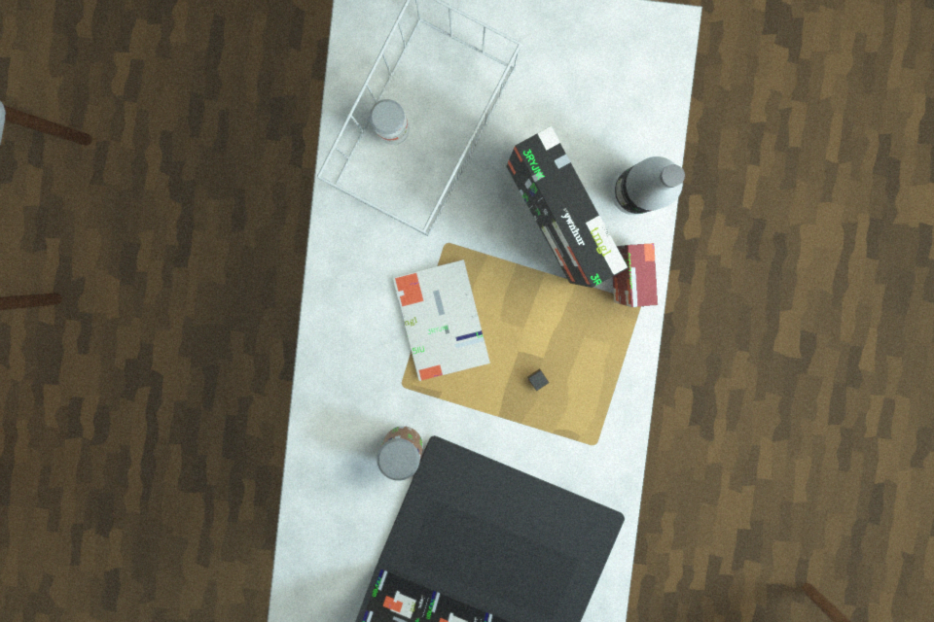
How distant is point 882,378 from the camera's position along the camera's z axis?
229.5 cm

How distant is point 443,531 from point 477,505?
71mm

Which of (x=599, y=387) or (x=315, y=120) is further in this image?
(x=315, y=120)

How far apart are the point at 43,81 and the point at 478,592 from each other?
155.9 centimetres

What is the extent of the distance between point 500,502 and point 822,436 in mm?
1052

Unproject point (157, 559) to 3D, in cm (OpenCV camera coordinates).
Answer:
(-73.9, 59.3, 231.4)

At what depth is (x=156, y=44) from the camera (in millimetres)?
2254

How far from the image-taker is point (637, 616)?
2322mm

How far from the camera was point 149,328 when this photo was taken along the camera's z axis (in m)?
2.29

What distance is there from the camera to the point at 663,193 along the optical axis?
1365 mm

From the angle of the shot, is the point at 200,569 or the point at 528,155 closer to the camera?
the point at 528,155

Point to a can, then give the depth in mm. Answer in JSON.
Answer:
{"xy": [400, 453], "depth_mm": 1490}

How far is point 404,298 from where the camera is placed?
1.59 meters

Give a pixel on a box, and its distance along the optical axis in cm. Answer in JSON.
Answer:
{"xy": [563, 210], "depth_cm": 131.1}

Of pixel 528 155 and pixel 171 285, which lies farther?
pixel 171 285

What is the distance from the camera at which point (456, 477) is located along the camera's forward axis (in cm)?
160.3

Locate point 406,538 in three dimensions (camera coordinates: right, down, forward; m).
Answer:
(-0.101, 0.378, 1.608)

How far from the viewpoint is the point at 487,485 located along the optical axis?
1604 mm

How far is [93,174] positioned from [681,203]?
137.7 cm
